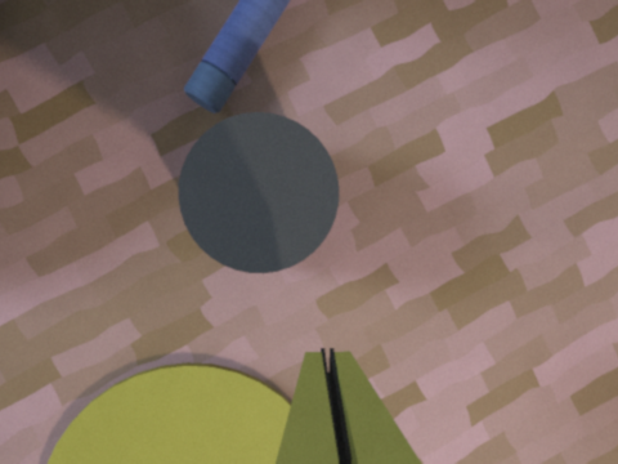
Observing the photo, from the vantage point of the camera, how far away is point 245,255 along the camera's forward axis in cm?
12.9

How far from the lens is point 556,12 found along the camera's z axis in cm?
18.3

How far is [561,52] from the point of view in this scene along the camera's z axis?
183 millimetres

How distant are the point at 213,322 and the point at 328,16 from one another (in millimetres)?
116

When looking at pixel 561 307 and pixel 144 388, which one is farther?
pixel 561 307

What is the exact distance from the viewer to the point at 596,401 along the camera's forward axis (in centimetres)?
18.9

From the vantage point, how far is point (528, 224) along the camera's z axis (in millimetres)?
183

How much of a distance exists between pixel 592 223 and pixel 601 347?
1.86 inches

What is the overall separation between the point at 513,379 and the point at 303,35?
0.148 meters

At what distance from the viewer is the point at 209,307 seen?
6.62 inches

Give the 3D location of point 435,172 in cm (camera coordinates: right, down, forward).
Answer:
(4.6, -2.2, 17.8)

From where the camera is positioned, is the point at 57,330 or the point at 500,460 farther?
the point at 500,460

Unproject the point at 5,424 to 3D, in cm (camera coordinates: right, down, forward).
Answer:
(-10.3, 6.6, 16.0)

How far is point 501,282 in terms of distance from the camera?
0.598 ft

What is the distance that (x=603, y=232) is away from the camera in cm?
18.7

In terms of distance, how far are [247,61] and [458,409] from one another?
145mm
